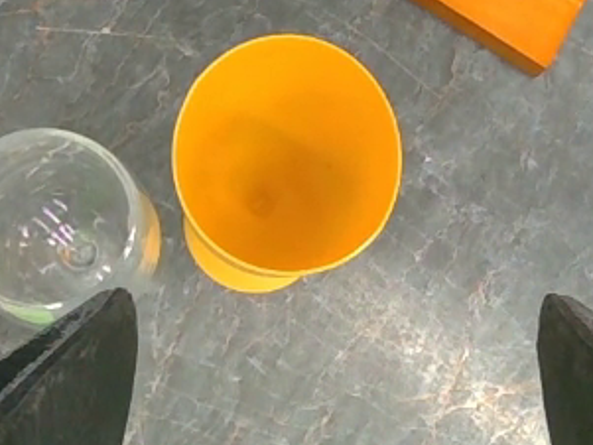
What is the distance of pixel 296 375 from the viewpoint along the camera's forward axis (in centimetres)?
45.0

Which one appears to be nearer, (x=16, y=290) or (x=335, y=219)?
(x=16, y=290)

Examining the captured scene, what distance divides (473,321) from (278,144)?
0.191 metres

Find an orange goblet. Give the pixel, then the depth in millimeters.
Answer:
[284,158], 330 millimeters

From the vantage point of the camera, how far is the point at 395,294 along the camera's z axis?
46.2 cm

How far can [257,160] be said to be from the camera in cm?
32.5

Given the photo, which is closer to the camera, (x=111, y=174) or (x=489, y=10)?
(x=111, y=174)

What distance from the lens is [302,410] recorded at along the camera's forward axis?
1.468ft

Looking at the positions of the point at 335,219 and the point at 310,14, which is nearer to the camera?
the point at 335,219

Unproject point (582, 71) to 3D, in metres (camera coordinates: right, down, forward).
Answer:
(0.170, -0.090, 0.495)

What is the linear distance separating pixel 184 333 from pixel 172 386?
0.027 meters

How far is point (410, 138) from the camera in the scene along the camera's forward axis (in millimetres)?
476

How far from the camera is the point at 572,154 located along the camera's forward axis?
0.486 m

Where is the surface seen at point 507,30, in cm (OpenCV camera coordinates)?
(11.9, -10.8, 47.1)

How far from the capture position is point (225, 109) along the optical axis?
0.314 metres

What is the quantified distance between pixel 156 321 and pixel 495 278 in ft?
0.608

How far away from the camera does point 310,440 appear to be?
0.446m

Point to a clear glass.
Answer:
[48,223]

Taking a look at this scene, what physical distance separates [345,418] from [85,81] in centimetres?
22.5
